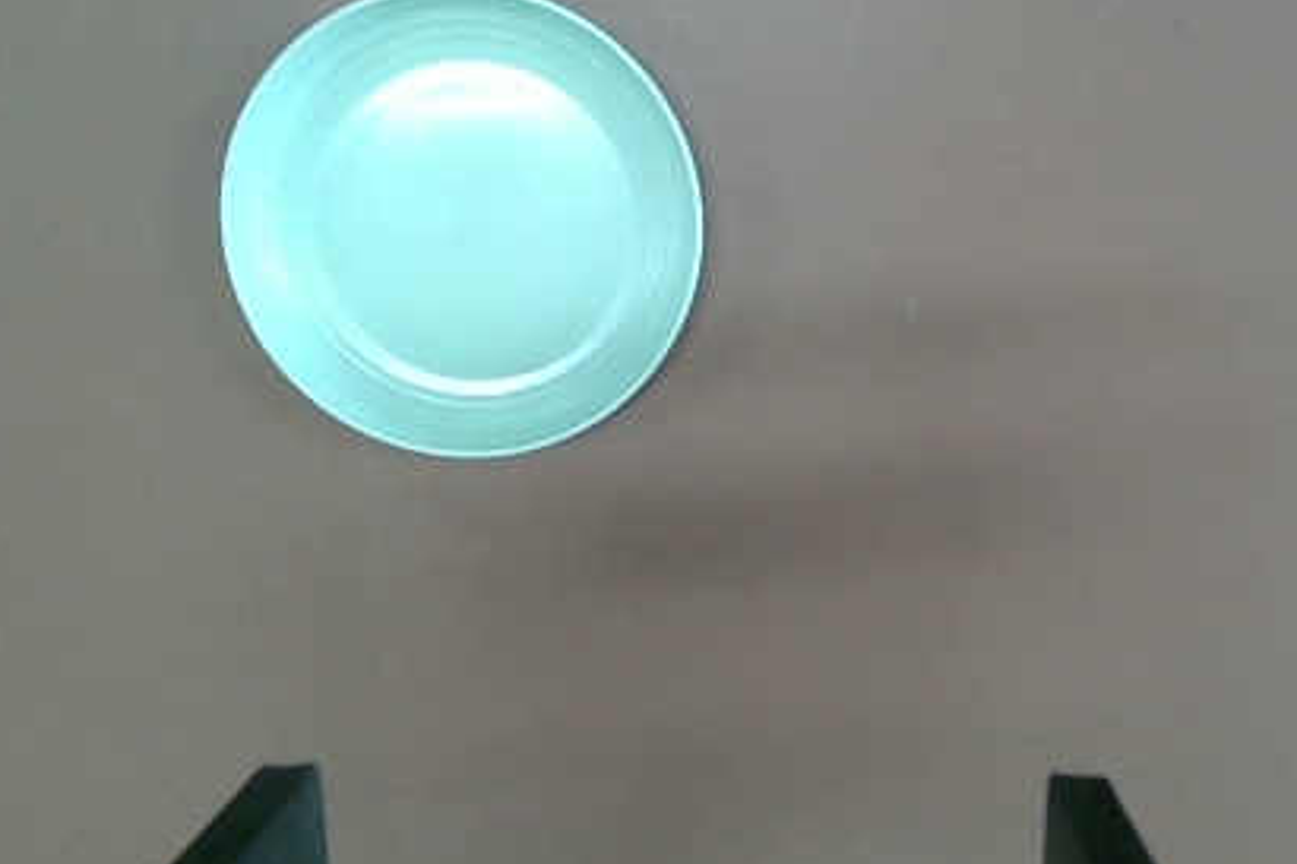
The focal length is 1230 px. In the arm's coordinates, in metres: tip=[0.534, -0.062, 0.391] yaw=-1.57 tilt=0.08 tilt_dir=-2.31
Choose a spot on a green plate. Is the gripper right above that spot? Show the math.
Green plate: pixel (457, 213)
Spot straight below the gripper: (692, 338)
Offset right in the image ≈ -0.101 m
Offset up in the image ≈ 0.057 m
Image right, in the arm's axes = (cos(yaw), sin(yaw)) = (cos(-1.57), sin(-1.57)) = (0.001, -1.000)
Image up, in the arm's axes = (-sin(yaw), cos(yaw)) = (1.000, 0.001)
Move = offset right × image right + offset up × image up = -0.101 × (0.001, -1.000) + 0.057 × (1.000, 0.001) = (0.057, 0.101) m
Goal = tip + move = (0.534, -0.062) + (0.057, 0.101) = (0.591, 0.039) m
Distance to move = √(0.057² + 0.101²) = 0.116 m
Lined up (within 0.02 m)? 0.116 ≥ 0.02, so no
